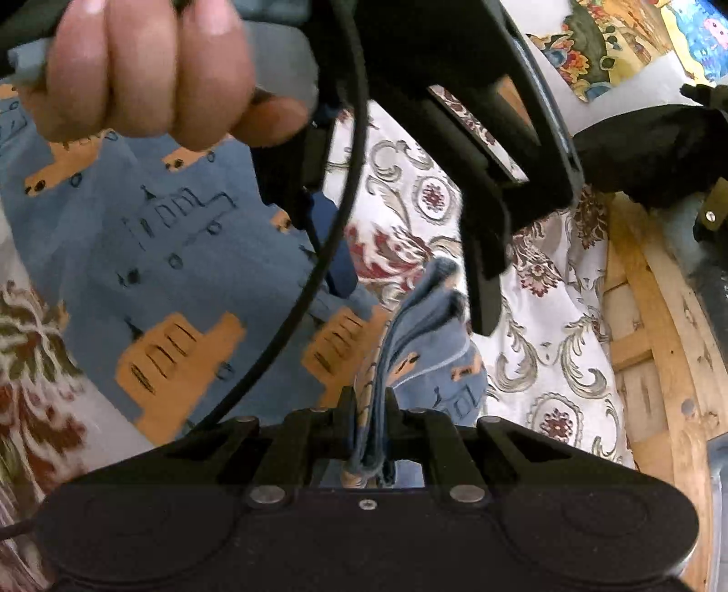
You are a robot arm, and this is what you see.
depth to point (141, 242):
6.4 inches
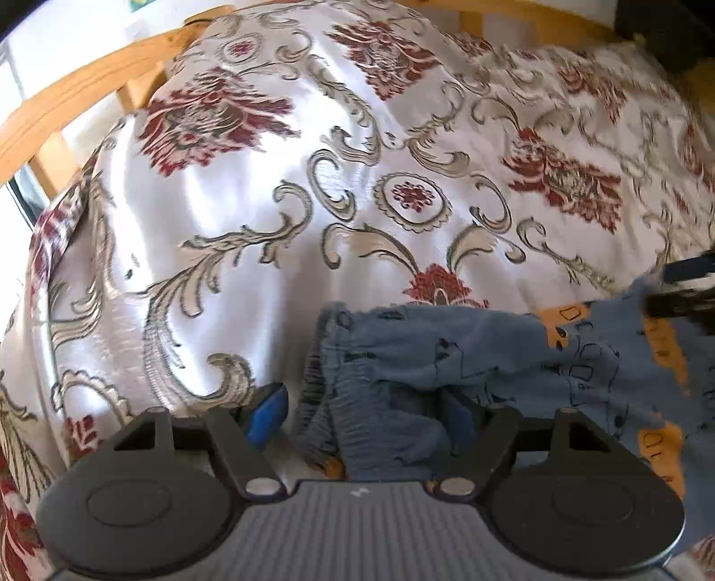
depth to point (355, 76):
13.2 inches
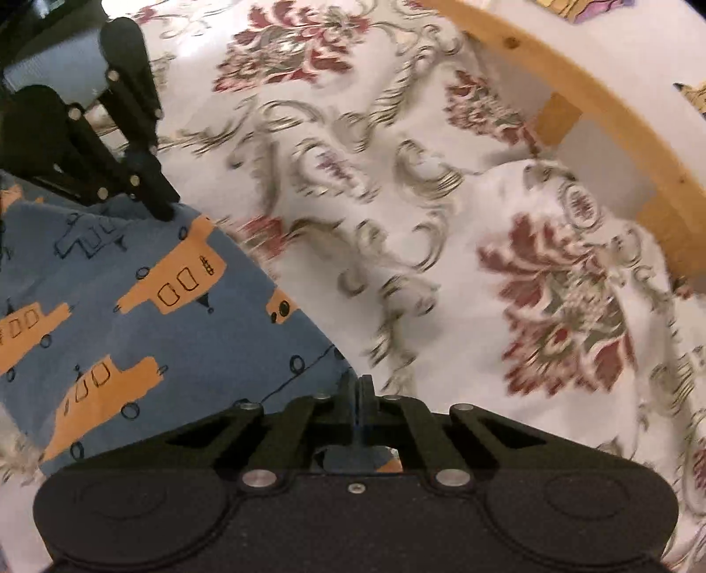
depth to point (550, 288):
7.7 inches
